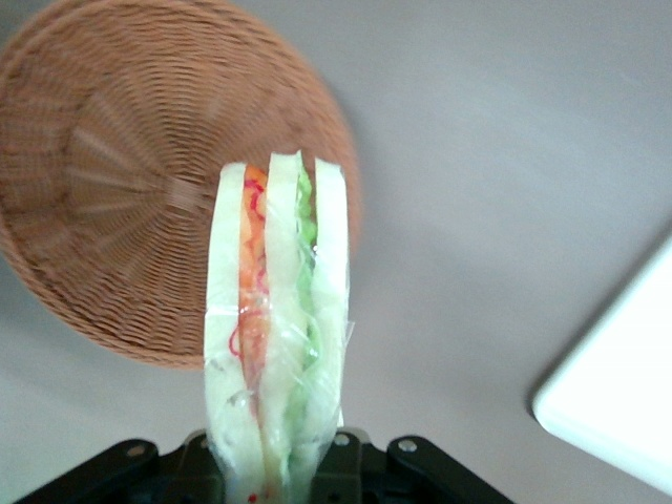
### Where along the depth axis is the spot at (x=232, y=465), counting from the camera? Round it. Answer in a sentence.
It's roughly 9 cm from the lens.

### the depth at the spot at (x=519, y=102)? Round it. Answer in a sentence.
The depth is 32 cm.

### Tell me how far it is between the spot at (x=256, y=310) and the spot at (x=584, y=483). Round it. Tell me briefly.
Close to 49 cm.

